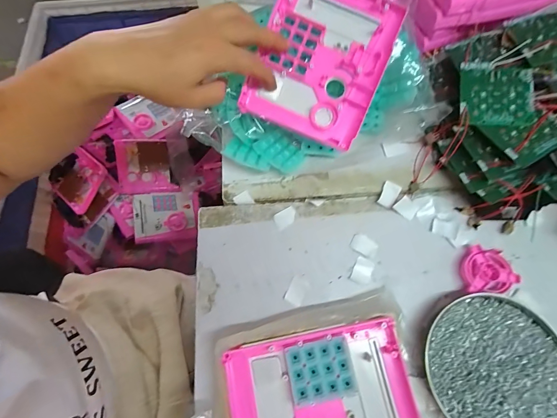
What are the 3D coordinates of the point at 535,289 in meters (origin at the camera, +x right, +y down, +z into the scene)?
(0.281, 0.088, 0.320)

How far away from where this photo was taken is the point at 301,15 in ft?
1.04

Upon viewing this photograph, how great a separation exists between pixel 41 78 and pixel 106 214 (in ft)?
1.96

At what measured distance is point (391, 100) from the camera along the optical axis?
360 millimetres

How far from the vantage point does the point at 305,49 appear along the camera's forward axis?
319 mm

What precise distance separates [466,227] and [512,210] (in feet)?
0.16

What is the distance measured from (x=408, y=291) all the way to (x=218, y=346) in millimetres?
213

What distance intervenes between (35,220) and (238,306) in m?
0.77

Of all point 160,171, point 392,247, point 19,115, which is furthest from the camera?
point 160,171

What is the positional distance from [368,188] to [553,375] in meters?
0.25

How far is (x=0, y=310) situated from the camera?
8.55 inches

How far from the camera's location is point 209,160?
0.78m

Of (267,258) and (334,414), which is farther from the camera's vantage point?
(267,258)

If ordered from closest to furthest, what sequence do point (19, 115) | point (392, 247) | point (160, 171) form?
1. point (19, 115)
2. point (392, 247)
3. point (160, 171)

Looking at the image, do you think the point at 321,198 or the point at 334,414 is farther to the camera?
the point at 321,198

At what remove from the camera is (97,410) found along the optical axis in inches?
9.26

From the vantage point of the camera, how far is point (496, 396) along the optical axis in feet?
0.93

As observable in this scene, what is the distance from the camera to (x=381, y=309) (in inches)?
11.54

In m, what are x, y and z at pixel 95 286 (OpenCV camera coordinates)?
(-0.254, 0.108, 0.405)

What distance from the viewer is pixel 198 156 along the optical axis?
2.537 feet

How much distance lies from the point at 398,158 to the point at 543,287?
21.1 cm

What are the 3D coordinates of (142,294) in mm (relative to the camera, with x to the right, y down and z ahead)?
(-194, 122, 416)
